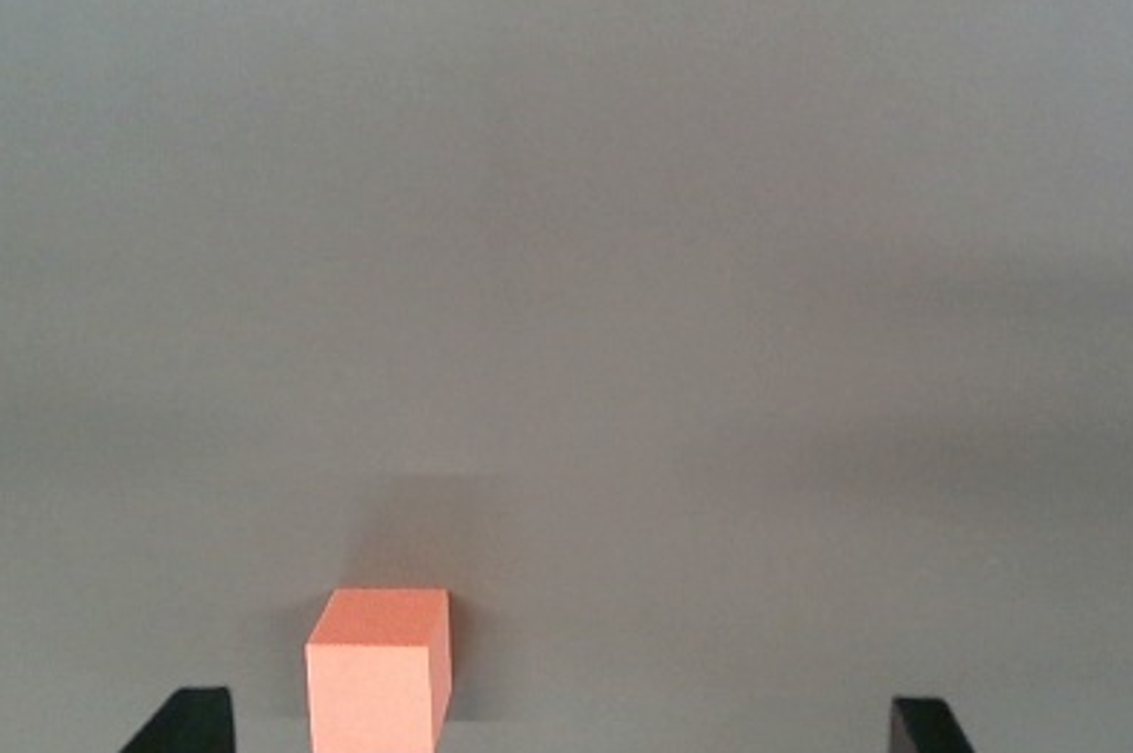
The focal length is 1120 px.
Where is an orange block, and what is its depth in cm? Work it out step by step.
Location: (381, 650)
Endpoints: (309, 673), (450, 673)
Span in pixels = 450 − 309 = 141 px
True span ≈ 6.9 cm
Depth = focal length × true span / span in pixels = 1120 × 6.9 / 141 = 54.8 cm
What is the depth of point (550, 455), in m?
0.57
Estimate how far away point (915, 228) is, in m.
0.55
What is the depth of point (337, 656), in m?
0.54
